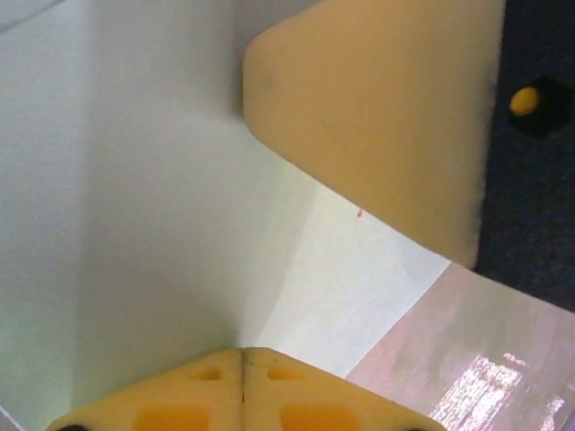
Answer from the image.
Judging by eye, the surface at (14,230) is 0.06 meters from the camera.
The 3D distance between the surface at (478,307) and the surface at (14,230) comes to 0.14 meters.
Between the surface at (10,333) and the surface at (478,307), the more distant from the lens is the surface at (478,307).
The camera depth at the surface at (348,87) is 0.06 meters.
The camera's distance to the surface at (17,314) comes out to 0.07 meters.
The surface at (70,45) is at a depth of 0.06 meters.
In this image, the depth of the surface at (82,410) is roughly 0.07 meters.
